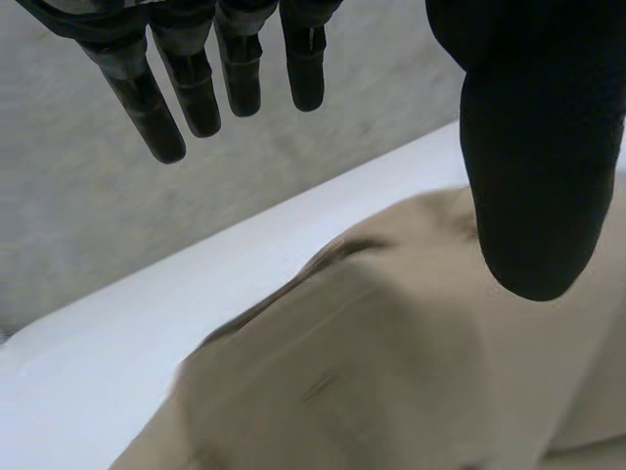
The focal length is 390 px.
1. Along the viewing direction, how far away is pixel (77,87)?
60.4cm
2. How much is the distance from pixel (68,103) to pixel (203,189)?
24.9cm
3. Let me know the depth of pixel (203,189).
72.1cm
4. What's the camera's distance to pixel (308,237)?
58.2cm
5. Find the distance between pixel (68,103) and the camera.
60.5cm
6. how far pixel (164,294) from pixel (77,87)
35.7cm
